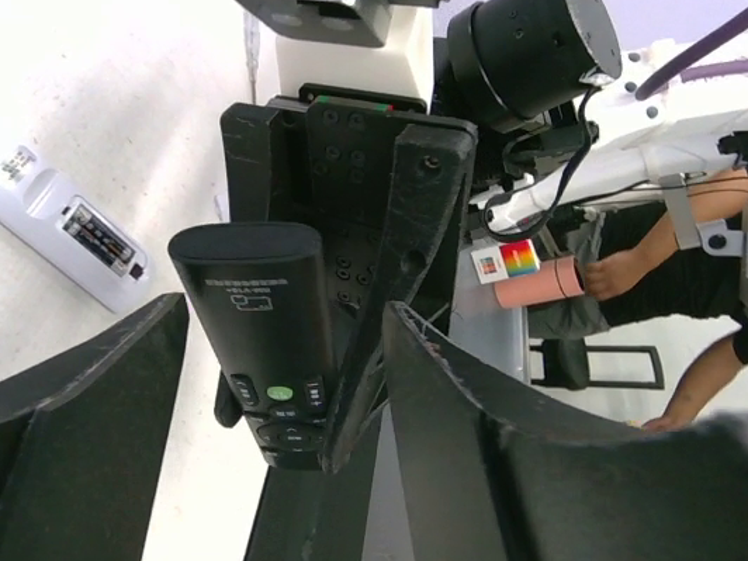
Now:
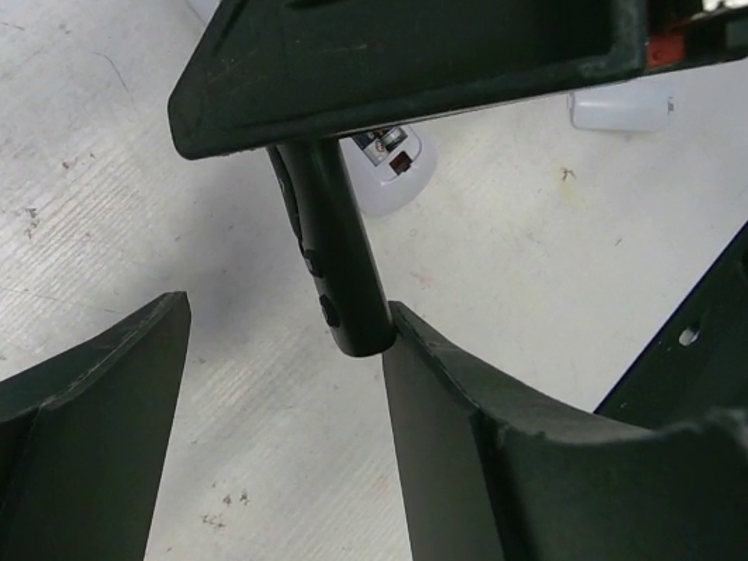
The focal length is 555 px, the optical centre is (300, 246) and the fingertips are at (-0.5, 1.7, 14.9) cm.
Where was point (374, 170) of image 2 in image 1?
[119, 279]
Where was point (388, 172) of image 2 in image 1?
[129, 279]
